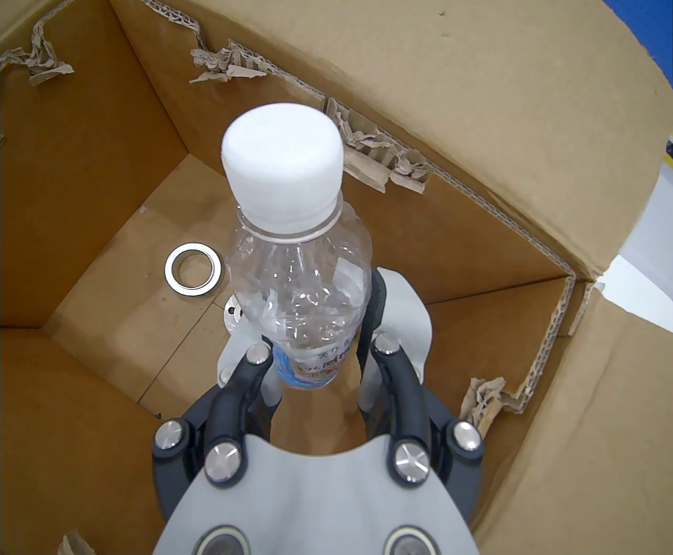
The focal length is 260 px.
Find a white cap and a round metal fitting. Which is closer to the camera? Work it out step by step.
White cap: at (281, 153), depth ≈ 5.2 cm
Round metal fitting: at (187, 249), depth ≈ 23.9 cm
Depths: 5.2 < 23.9
Answer: white cap
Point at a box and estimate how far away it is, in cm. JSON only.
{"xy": [480, 122], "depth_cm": 11.3}
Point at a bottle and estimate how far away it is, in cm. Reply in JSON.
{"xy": [297, 263], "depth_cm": 7.2}
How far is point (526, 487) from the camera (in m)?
0.095
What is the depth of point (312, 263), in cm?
7.3
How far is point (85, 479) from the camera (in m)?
0.136
